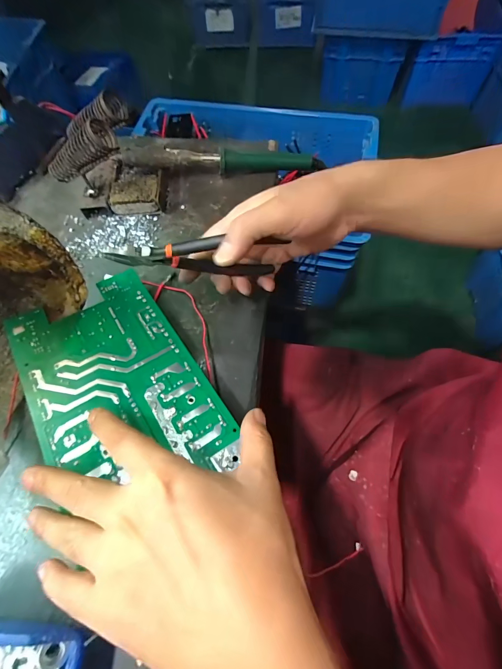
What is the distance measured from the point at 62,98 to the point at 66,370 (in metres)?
1.54

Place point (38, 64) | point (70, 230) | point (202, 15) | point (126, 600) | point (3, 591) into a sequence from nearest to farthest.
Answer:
point (126, 600)
point (3, 591)
point (70, 230)
point (38, 64)
point (202, 15)

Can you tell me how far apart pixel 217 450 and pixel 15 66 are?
1539mm

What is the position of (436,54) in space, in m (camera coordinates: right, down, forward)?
(0.949, -1.433, 1.623)

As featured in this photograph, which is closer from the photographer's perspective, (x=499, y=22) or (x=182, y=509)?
(x=182, y=509)

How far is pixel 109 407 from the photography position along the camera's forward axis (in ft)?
0.83

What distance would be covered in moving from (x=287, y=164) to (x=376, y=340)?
920 millimetres

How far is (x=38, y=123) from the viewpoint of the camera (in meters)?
0.44

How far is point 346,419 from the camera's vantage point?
456 mm

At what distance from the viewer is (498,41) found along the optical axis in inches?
62.87

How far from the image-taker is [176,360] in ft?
0.92

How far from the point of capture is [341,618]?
0.36 meters

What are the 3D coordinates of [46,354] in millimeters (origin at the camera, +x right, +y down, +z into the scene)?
(-183, 18, 285)

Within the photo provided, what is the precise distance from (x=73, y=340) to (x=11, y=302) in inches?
3.18

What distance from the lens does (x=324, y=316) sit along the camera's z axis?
1.16 meters

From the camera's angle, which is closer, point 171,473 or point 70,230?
point 171,473

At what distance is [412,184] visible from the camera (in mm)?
265

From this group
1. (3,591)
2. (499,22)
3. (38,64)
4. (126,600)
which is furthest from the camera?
(499,22)

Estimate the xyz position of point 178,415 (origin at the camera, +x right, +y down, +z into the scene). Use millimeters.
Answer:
(-57, 64, 250)

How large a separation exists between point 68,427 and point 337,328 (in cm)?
105.9

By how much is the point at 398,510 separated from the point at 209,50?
284.7 centimetres

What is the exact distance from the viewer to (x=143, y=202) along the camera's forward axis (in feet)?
1.30
